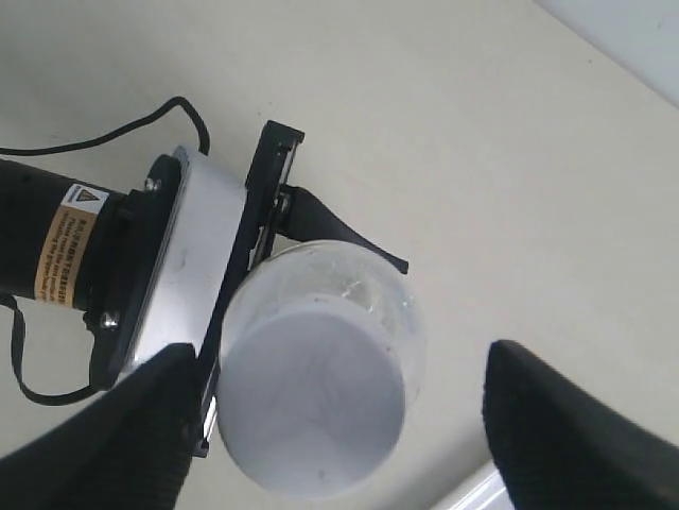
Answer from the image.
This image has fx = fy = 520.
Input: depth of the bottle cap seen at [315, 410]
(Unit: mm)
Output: The depth is 105 mm.
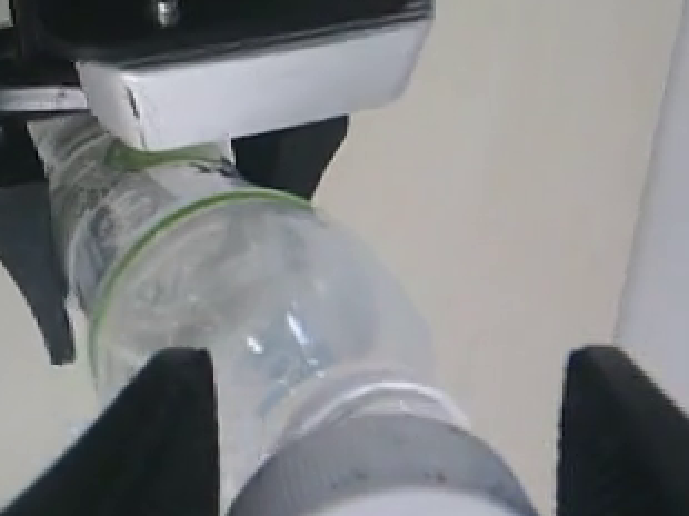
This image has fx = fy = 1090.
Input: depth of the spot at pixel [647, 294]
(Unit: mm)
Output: The depth is 525 mm.
